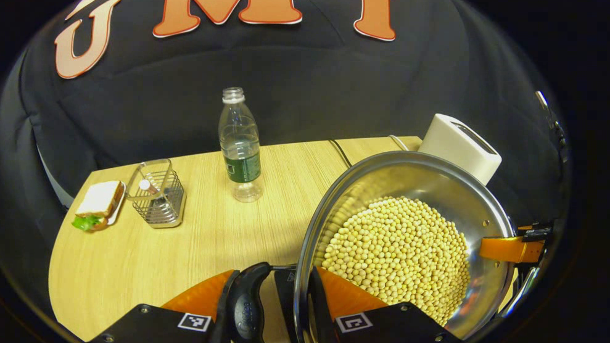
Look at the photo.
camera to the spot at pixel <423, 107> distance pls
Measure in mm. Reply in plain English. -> The depth of the spot at pixel <423, 107> is 636 millimeters.
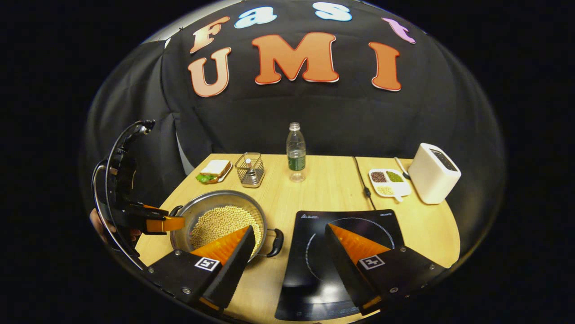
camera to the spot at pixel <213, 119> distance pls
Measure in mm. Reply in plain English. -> The depth of the spot at pixel <213, 119> is 582 millimeters.
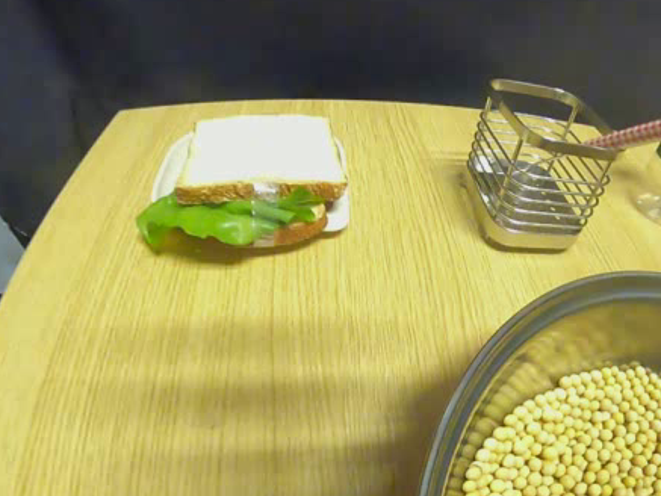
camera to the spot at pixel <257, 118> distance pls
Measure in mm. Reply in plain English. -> The depth of the spot at pixel <257, 118> is 372 millimeters.
